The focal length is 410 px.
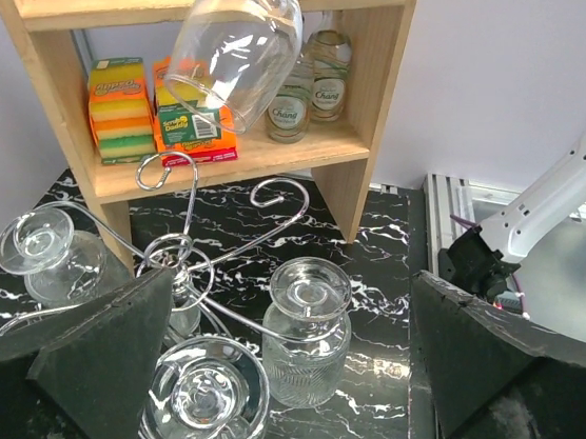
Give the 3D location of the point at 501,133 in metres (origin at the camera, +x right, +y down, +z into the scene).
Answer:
(0.413, -0.172, 0.811)

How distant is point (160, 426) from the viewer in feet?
0.714

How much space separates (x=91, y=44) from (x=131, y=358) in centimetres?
87.9

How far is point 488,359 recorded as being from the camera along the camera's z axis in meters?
0.089

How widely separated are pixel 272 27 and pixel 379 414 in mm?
502

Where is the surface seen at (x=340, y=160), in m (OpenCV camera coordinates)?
(0.069, -0.085, 0.592)

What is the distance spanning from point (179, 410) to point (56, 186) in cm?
73.3

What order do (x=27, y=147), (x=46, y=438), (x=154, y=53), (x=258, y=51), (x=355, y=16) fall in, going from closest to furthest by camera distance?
(x=46, y=438), (x=258, y=51), (x=355, y=16), (x=27, y=147), (x=154, y=53)

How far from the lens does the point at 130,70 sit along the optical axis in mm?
577

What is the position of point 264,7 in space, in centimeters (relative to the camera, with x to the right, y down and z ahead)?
(-1.9, -13.6, 26.5)

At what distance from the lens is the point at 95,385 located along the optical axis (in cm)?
9.2

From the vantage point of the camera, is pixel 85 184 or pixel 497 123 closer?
pixel 85 184

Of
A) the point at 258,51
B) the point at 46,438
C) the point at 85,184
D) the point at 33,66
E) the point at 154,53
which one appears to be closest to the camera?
the point at 46,438

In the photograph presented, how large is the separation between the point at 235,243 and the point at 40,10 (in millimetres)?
461

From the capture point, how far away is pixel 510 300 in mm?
682

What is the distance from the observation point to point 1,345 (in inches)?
3.05

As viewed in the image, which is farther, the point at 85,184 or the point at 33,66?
the point at 85,184

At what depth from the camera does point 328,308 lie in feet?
0.905

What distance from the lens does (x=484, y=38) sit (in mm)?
688

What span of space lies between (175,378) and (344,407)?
0.389 metres

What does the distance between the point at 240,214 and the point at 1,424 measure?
73.1cm

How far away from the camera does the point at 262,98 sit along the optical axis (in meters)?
0.285

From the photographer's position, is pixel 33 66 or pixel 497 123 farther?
pixel 497 123
